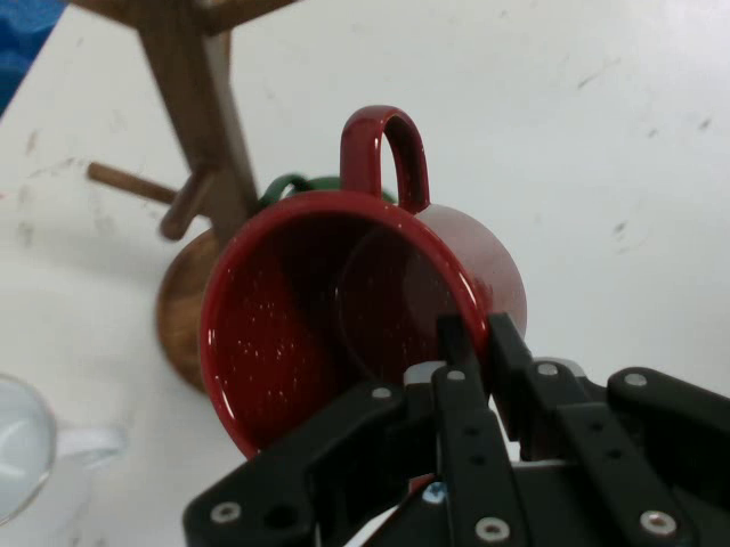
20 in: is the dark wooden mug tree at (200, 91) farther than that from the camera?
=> no
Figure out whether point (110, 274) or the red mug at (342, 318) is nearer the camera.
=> the red mug at (342, 318)
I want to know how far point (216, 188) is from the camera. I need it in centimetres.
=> about 30.1 cm
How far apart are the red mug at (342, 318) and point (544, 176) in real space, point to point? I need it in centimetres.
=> about 34.8 cm
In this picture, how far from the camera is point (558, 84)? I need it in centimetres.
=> about 61.5 cm
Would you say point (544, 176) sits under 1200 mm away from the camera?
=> yes
